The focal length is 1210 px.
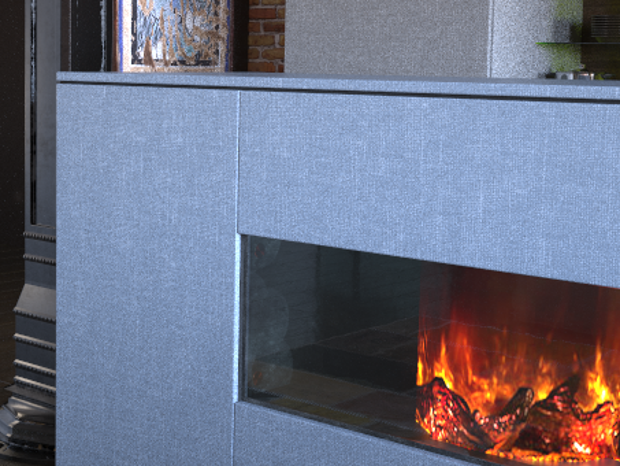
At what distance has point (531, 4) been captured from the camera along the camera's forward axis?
4.57m

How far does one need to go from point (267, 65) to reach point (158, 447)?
12.6 ft

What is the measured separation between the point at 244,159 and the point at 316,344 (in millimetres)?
335

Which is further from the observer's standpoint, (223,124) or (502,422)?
(223,124)

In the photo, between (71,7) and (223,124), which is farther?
(71,7)

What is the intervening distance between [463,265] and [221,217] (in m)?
0.49

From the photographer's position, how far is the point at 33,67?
2675 mm

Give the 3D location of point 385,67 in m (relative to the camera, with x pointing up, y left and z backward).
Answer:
(0.63, -0.28, -4.64)

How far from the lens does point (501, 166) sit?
1.77 meters

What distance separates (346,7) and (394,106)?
294 cm

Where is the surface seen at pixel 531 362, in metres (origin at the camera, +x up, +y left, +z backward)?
(-0.18, -0.32, -1.79)

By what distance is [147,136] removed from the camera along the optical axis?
221cm

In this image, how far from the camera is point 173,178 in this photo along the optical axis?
85.9 inches

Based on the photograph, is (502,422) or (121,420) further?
(121,420)

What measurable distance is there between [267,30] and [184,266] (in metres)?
3.86

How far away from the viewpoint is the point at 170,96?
7.10 feet

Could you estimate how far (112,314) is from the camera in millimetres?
2316

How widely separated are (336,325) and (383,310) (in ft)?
0.33

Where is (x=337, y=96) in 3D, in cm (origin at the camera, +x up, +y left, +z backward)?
(22, -4, -194)

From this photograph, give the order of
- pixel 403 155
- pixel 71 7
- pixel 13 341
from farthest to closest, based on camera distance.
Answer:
1. pixel 13 341
2. pixel 71 7
3. pixel 403 155

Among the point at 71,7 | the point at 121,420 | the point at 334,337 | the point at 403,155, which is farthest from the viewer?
the point at 71,7

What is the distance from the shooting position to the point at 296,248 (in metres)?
2.04

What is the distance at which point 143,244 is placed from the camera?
2246mm
